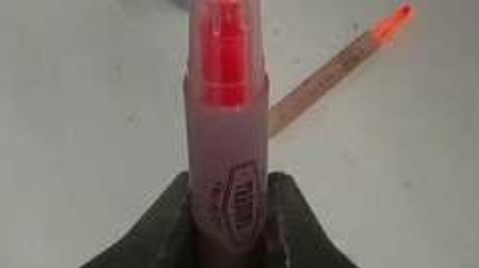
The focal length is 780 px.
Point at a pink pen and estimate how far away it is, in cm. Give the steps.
Pixel: (225, 84)
Endpoints: (189, 146), (265, 146)
Size in the image = 265 - 189 = 76 px
Physical size ≈ 1.0 cm
Distance from the camera = focal length × physical size / size in the image = 780 × 1.0 / 76 = 10.3 cm
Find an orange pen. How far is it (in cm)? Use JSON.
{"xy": [368, 44], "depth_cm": 40.5}
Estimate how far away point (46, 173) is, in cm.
42.4
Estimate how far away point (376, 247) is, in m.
0.361
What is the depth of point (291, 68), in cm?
41.7
